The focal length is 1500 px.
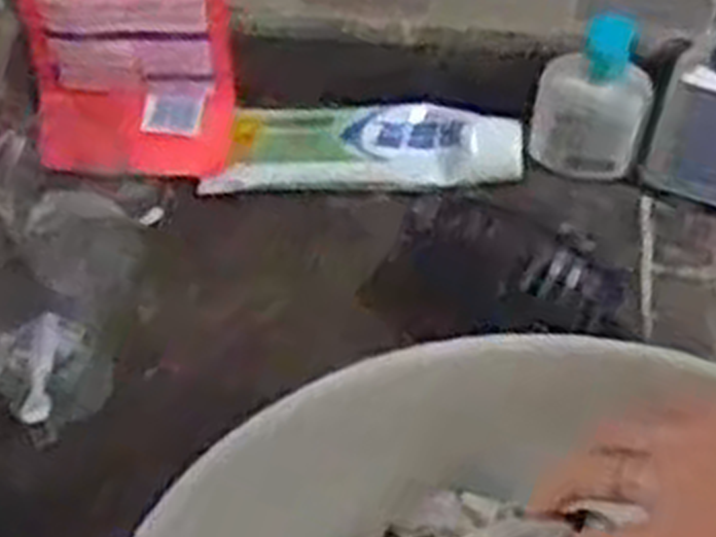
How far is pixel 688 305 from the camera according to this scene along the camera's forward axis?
0.843m

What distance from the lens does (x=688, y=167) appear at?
0.854 metres

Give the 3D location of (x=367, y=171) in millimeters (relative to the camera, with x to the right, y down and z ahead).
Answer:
(5, -54, 855)

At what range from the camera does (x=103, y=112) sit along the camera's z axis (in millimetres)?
863

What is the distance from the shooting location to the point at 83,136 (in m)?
0.856

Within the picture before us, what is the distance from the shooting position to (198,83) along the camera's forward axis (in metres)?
0.868

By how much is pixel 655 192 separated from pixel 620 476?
282 mm

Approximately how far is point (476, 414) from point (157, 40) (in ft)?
1.014

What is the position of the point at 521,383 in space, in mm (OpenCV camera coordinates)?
(73, 52, 670)

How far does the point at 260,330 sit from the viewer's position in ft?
2.711

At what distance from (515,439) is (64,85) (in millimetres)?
352

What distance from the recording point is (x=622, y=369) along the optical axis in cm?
66.3

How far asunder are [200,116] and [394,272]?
147 mm

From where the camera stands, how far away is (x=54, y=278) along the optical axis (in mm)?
813

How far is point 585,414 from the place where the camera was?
670 millimetres

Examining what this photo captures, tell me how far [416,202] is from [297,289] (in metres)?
0.083

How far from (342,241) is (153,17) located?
161mm

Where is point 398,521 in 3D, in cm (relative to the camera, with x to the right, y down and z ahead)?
(1.8, 11.5, 67.8)
